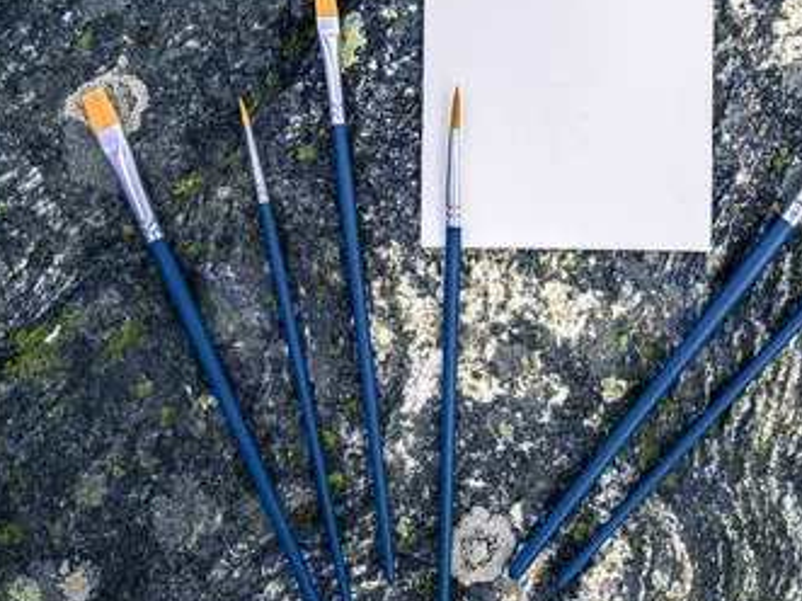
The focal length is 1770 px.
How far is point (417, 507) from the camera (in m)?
0.611
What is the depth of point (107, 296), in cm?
61.3
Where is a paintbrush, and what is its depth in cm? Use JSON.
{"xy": [354, 255], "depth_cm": 60.2}
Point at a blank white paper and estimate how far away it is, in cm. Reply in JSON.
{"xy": [568, 23], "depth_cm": 62.3}
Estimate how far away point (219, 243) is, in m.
0.613
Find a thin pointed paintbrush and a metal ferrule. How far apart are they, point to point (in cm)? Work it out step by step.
Thin pointed paintbrush: at (447, 384), depth ≈ 60.2 cm
Metal ferrule: at (129, 180), depth ≈ 60.3 cm
Offset across the image ≈ 12.9 cm
Depth offset = 60.3 − 60.2 = 0.1 cm
Distance = √(offset across the image² + depth offset²) = √(12.9² + 0.1²) = 12.9 cm
